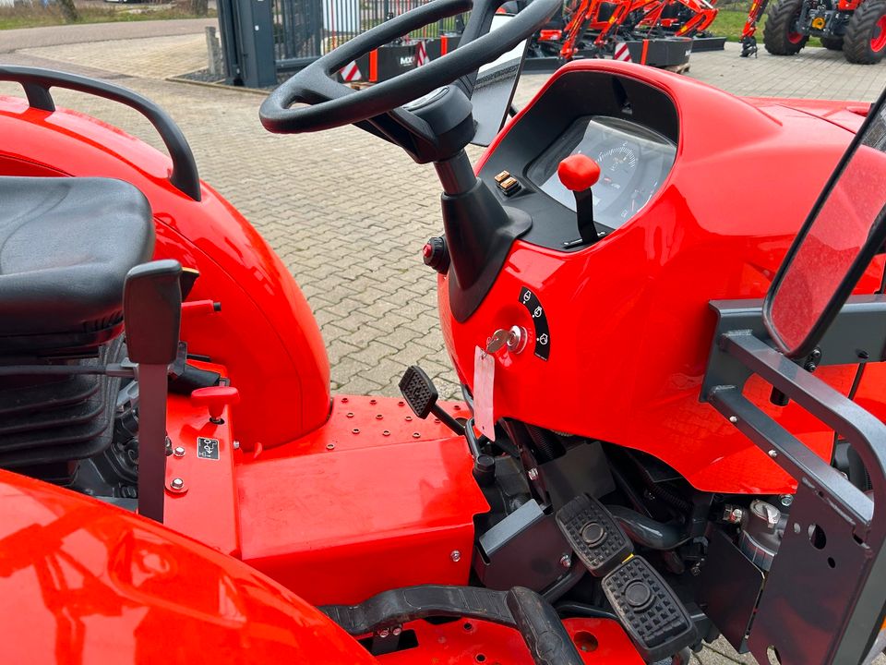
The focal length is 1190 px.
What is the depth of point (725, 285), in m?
1.319
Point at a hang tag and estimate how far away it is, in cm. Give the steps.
Pixel: (484, 392)
Endpoints: (481, 348), (489, 440)
Span in the image = √((489 − 481)² + (440 − 348)²) = 92 px
Actual span ≈ 11.6 cm
Depth = focal length × actual span / span in the image = 1190 × 11.6 / 92 = 150.0 cm
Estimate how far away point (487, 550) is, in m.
1.512
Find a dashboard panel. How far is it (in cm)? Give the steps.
Pixel: (591, 132)
Endpoints: (504, 204), (670, 101)
Span in the image = √((670 − 504)² + (204 − 101)²) = 195 px
Actual span ≈ 25.3 cm
Depth = focal length × actual span / span in the image = 1190 × 25.3 / 195 = 154.4 cm
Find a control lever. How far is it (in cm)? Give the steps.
Pixel: (152, 367)
Endpoints: (150, 518), (152, 261)
Span in the image = √((152 − 150)² + (518 − 261)²) = 257 px
Actual span ≈ 24.4 cm
Depth = focal length × actual span / span in the image = 1190 × 24.4 / 257 = 113.0 cm
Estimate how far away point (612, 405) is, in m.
1.377
